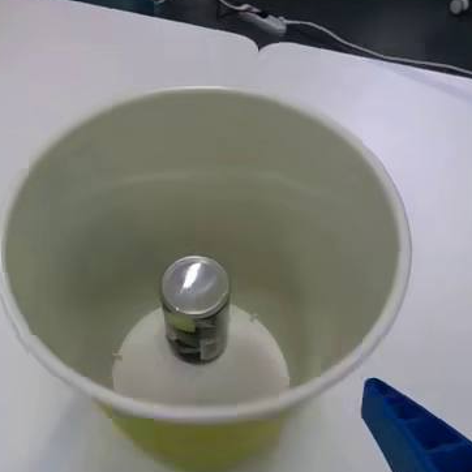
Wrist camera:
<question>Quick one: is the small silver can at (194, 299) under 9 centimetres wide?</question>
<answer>Yes.</answer>
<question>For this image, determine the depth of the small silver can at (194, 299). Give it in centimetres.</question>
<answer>35.5 centimetres.</answer>
